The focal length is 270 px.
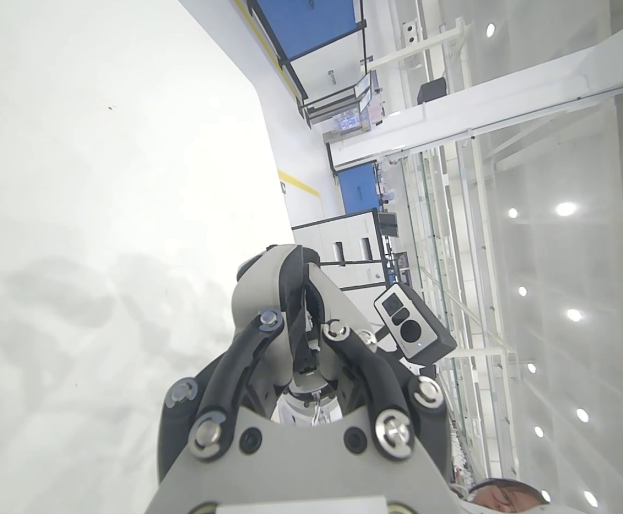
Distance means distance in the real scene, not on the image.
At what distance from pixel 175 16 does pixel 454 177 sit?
477.9cm

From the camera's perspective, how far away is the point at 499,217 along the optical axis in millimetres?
3749

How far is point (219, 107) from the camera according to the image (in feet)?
1.395

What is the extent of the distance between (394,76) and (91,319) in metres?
4.661

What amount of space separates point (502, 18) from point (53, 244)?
4466 millimetres

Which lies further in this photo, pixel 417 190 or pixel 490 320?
pixel 417 190

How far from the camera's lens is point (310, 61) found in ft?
9.038

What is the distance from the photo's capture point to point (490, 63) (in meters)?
3.181

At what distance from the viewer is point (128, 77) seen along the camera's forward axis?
25.4 centimetres

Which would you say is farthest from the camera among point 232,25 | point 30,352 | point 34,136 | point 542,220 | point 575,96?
point 542,220

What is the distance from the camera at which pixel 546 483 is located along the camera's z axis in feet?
11.210

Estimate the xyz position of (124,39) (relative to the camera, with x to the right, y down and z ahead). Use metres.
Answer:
(-0.199, -0.232, 0.255)

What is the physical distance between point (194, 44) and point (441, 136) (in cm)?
334.1

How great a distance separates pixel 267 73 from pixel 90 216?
271.8 cm

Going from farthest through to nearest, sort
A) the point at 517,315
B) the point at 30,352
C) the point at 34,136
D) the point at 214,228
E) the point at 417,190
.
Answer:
the point at 417,190 > the point at 517,315 > the point at 214,228 > the point at 34,136 > the point at 30,352

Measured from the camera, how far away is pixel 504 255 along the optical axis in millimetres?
3773

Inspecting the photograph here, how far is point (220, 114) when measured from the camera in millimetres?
426

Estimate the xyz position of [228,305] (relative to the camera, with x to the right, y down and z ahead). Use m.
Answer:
(-0.118, 0.069, 0.349)

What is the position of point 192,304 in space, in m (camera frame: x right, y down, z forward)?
(-0.140, 0.056, 0.285)

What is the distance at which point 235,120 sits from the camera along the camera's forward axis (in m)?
0.474

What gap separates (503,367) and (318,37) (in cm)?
496.7

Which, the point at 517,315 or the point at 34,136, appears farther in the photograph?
the point at 517,315
